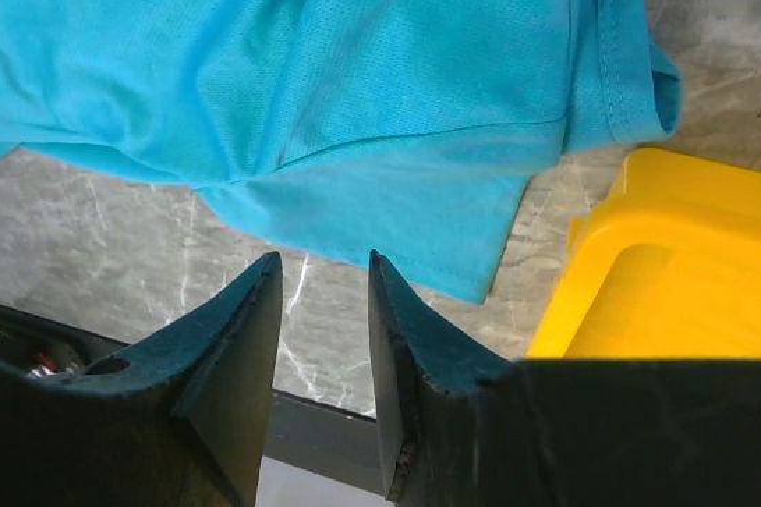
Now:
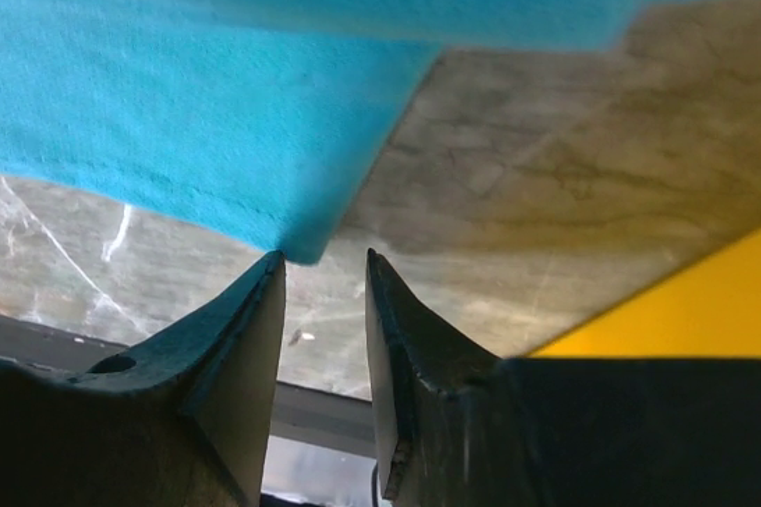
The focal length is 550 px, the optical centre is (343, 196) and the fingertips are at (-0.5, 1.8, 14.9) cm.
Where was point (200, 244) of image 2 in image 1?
[337, 295]
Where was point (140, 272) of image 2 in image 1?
[305, 320]
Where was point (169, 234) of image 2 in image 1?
[321, 290]
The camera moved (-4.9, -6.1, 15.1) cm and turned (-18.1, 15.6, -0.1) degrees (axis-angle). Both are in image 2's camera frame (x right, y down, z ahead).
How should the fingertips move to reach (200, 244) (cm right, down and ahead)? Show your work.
Match in image 1: (337, 295)
Lens distortion: small
Corrected for the turn = (337, 295) rotated by (18.1, -15.6, 0.1) degrees = (182, 119)
Parallax in y = 119 - 244 = -125 px
Pixels from centre = 119 - 196 = -77 px
Depth = (focal length * move down - pixels from centre * move ahead) / parallax = (550 * (-6.1) - (-77) * 15.1) / (-125) = (-3355 - (-1162.7)) / (-125) = -2192.3 / (-125) = 17.5 cm
Right of the camera = (x - centre x) * depth / focal length = (200 - 343) * 17.5 / 550 = -4.5 cm
Down from the camera = (y - centre y) * depth / focal length = (244 - 196) * 17.5 / 550 = 1.5 cm
From the fingertips = (right, down, depth) - fingertips = (-4.5, 1.5, 17.5) - (-0.5, 1.8, 14.9) = (-4.0, -0.3, 2.6) cm
Between the fingers? no
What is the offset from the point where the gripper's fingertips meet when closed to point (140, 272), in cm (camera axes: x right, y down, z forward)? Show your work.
Match in image 1: (305, 320)
Lens distortion: small
Corrected for the turn = (305, 320) rotated by (18.1, -15.6, 0.1) degrees = (149, 145)
Parallax in y = 145 - 272 = -127 px
Pixels from centre = 145 - 196 = -51 px
Depth = (focal length * move down - pixels from centre * move ahead) / parallax = (550 * (-6.1) - (-51) * 15.1) / (-127) = (-3355 - (-770.1)) / (-127) = -2584.9 / (-127) = 20.4 cm
Right of the camera = (x - centre x) * depth / focal length = (140 - 343) * 20.4 / 550 = -7.5 cm
Down from the camera = (y - centre y) * depth / focal length = (272 - 196) * 20.4 / 550 = 2.8 cm
From the fingertips = (right, down, depth) - fingertips = (-7.5, 2.8, 20.4) - (-0.5, 1.8, 14.9) = (-7.0, 1.0, 5.5) cm
Between the fingers? no
